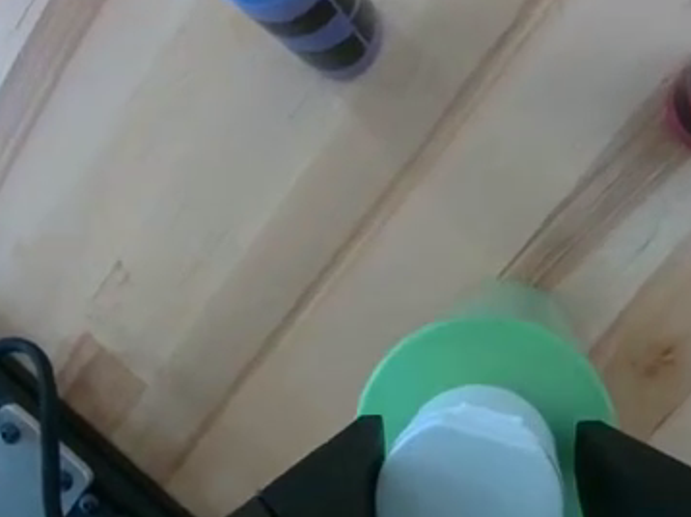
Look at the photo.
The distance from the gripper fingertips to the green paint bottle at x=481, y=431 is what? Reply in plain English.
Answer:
The green paint bottle at x=481, y=431 lies roughly 23 millimeters from the fingertips.
